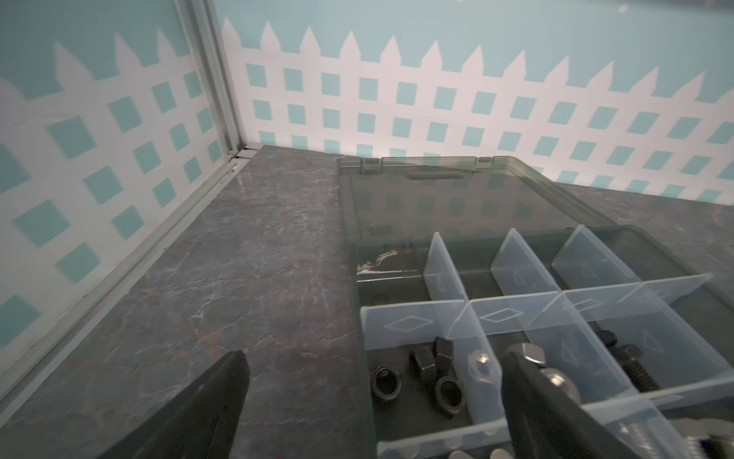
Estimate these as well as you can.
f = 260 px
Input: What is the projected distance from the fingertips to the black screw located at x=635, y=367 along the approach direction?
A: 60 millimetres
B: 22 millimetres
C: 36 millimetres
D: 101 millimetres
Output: A
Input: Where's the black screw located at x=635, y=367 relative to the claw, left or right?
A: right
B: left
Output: A
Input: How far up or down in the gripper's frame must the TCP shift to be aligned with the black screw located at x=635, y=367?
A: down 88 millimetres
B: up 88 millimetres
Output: A
